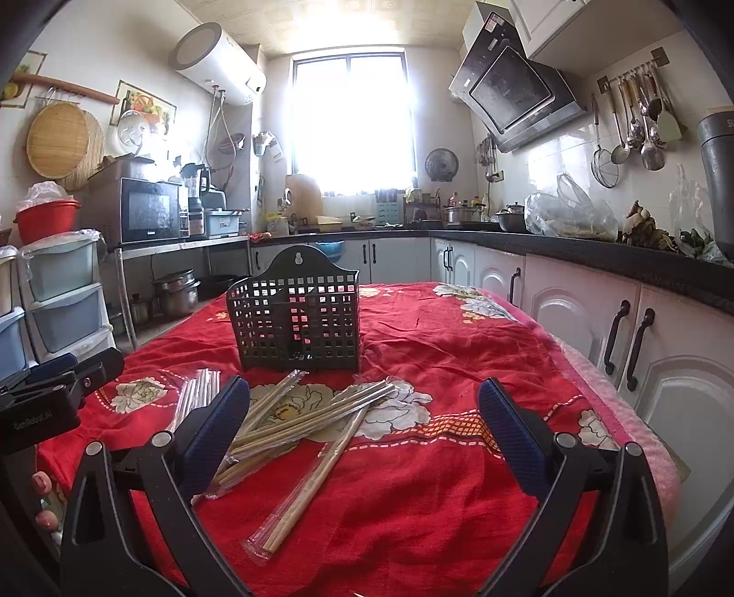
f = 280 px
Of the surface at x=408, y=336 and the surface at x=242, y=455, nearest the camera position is the surface at x=242, y=455.
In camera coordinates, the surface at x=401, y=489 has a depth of 16.9 cm.
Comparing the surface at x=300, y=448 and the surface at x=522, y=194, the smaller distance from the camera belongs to the surface at x=300, y=448.
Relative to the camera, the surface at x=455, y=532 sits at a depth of 12.6 cm.
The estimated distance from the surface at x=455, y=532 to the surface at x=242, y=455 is 18.0 cm.
